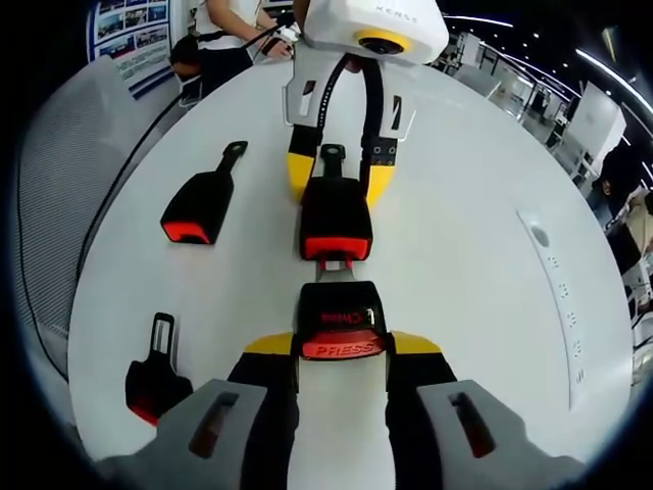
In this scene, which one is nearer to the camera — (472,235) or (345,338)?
(345,338)

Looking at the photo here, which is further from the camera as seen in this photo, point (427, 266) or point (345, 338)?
point (427, 266)

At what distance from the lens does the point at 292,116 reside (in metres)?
0.130

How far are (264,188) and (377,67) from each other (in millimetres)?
147

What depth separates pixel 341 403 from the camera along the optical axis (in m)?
0.104

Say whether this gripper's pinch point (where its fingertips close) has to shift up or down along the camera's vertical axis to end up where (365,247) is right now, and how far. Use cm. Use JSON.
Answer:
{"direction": "up", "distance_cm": 5.9}

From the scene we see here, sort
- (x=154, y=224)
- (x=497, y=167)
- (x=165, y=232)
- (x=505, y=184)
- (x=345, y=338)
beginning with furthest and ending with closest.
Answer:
(x=497, y=167) > (x=505, y=184) > (x=154, y=224) > (x=165, y=232) > (x=345, y=338)

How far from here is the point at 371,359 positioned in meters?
0.121

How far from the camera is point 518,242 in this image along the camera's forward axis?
18.6cm

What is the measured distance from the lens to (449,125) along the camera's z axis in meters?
0.343

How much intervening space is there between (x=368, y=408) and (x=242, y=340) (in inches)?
3.58

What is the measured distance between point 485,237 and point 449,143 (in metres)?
0.193

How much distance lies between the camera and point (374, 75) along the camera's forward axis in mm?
118

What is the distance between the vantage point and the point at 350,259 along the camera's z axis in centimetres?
15.1

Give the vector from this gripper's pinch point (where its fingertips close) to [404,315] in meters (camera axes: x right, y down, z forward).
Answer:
(0.045, -0.012, 0.013)

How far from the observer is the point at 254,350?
0.083m

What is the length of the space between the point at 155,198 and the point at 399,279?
27.1 cm

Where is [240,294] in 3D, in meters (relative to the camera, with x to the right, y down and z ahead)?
(-0.065, 0.035, 0.139)

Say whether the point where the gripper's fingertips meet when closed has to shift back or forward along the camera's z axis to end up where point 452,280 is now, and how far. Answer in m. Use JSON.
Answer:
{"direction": "forward", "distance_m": 0.031}

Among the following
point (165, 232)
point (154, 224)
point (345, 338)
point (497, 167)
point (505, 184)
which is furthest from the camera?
point (497, 167)

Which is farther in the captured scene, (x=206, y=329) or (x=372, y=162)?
(x=372, y=162)

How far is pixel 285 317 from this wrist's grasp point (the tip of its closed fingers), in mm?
39

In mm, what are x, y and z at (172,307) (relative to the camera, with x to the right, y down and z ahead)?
(-121, 48, 126)

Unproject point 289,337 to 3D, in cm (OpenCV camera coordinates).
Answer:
(-2.2, 4.7, 9.9)

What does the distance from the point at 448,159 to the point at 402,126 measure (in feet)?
0.538

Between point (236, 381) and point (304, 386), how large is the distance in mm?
62

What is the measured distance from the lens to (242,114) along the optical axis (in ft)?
0.999
